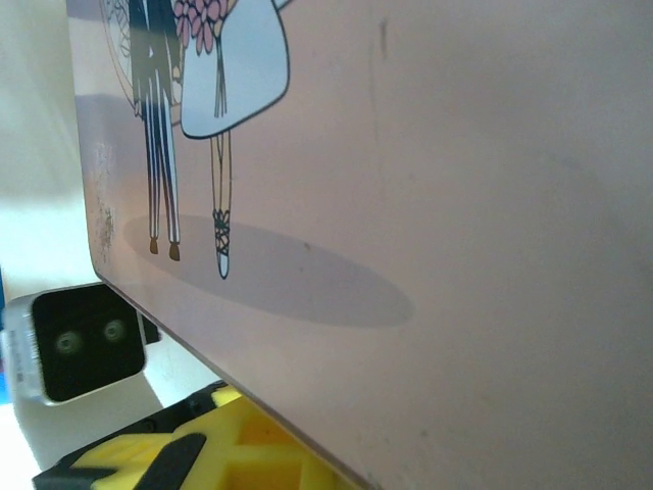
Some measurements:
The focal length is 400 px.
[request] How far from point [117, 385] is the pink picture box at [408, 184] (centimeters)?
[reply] 16.8
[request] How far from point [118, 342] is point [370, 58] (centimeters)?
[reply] 16.6
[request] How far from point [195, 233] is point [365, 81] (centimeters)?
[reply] 4.5
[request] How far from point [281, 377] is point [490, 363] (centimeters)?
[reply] 3.3
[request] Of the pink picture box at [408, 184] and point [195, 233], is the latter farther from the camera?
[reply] Yes
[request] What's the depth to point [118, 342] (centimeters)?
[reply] 16.8
